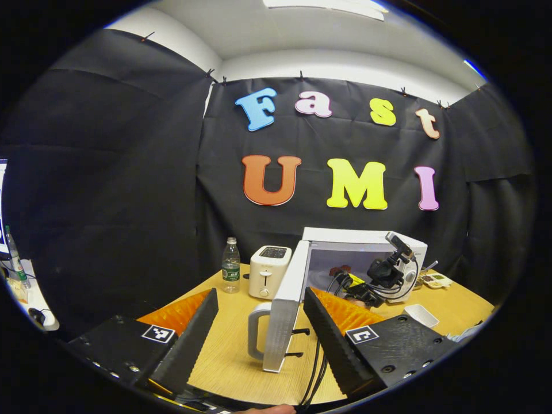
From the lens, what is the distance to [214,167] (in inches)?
36.69

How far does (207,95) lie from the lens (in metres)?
0.881

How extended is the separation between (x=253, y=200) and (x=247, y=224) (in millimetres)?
140

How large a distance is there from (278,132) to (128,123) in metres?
0.766

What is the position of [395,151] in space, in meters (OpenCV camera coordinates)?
(0.691, -0.361, 0.847)

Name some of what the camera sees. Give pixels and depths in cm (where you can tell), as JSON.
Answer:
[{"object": "microwave door", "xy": [286, 305]}, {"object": "water bottle", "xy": [231, 265]}, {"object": "white toaster", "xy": [268, 263], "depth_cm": 51.3}, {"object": "small white dish", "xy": [420, 315]}, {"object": "tabletop", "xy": [234, 356]}]

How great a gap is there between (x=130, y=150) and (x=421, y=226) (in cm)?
147.1

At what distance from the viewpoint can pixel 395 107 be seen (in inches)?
33.38

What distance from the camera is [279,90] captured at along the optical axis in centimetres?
94.4

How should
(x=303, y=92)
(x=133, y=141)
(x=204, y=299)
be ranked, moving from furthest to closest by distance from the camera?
(x=303, y=92) > (x=133, y=141) > (x=204, y=299)

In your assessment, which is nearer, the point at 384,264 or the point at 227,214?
the point at 384,264

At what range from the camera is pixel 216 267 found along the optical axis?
0.944 meters

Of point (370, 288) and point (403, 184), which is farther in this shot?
point (403, 184)

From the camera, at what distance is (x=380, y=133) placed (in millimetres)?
872

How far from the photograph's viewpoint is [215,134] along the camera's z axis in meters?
0.933

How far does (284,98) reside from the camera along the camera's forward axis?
0.941 metres

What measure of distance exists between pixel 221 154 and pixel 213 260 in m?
0.668

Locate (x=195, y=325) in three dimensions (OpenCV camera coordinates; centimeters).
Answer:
(-4.8, 8.2, 8.1)
